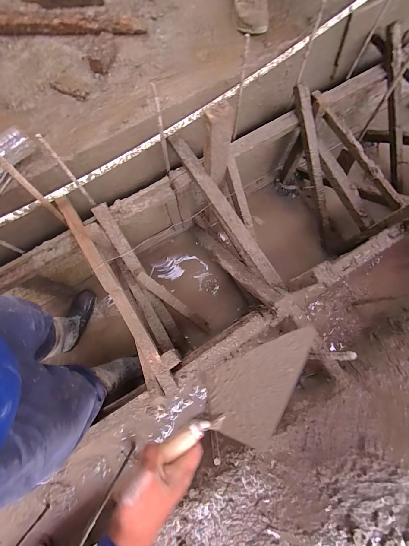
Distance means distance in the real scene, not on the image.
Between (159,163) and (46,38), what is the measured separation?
50.6 centimetres

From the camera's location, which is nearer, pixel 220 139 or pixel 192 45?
pixel 220 139

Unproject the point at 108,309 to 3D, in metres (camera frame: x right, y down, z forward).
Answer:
(-0.473, 0.178, 1.279)

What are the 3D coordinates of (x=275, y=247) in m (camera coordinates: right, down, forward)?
(0.370, -0.131, 1.340)

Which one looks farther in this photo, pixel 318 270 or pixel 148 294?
pixel 148 294

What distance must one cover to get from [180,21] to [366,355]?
1312 millimetres

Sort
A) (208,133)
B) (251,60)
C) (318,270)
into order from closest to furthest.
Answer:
(318,270), (208,133), (251,60)

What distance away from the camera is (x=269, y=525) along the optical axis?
649mm

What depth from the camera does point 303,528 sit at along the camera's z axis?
648 millimetres

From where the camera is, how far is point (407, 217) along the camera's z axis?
2.746ft

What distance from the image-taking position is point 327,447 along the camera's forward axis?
695 mm

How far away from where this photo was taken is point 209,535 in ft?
2.137

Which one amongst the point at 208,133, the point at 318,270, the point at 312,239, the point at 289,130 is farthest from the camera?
the point at 312,239

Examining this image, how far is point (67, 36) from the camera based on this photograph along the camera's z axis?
0.861m

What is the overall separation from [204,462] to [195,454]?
1.507 feet

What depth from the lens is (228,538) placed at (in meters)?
0.649

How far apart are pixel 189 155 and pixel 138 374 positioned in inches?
35.65

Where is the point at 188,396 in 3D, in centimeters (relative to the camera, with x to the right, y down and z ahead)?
(-5.4, 41.5, 86.7)

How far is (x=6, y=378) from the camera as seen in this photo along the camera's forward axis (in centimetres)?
32.6

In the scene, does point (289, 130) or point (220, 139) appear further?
point (289, 130)

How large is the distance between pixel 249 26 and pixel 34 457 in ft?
4.487

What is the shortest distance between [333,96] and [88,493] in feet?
5.348

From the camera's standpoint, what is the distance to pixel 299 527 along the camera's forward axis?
0.650 metres
